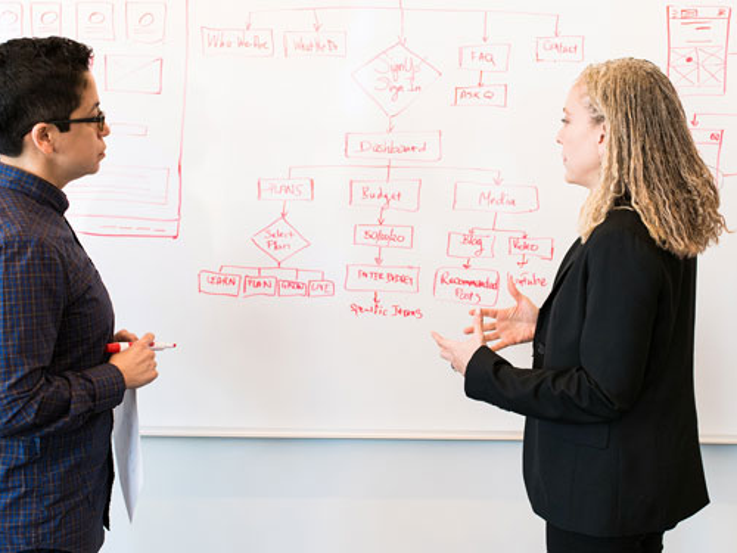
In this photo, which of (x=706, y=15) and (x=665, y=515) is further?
(x=706, y=15)

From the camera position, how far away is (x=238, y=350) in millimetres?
2142

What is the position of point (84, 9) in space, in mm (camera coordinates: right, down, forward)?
(-730, -689, 2064)

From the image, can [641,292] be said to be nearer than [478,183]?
Yes

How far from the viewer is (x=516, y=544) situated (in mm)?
2211

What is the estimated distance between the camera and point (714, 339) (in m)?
2.07

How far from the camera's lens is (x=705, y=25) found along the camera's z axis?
198 centimetres

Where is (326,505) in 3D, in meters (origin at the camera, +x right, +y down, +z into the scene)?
(-0.12, 0.65, 2.22)

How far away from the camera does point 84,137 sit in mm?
1463

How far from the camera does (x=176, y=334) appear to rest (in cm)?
214

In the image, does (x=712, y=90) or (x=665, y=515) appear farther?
(x=712, y=90)

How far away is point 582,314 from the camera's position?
54.0 inches

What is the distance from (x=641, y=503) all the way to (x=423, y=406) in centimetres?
83

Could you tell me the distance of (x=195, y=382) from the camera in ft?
7.08

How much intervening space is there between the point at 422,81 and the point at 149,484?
1.35 metres

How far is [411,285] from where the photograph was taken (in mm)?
2097

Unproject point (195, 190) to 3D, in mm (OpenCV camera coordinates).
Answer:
(-457, -226, 2097)

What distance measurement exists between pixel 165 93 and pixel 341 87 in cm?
46

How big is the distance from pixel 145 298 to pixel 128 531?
68 cm

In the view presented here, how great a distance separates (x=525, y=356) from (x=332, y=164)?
0.74m

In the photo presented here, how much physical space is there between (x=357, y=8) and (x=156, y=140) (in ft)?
2.07
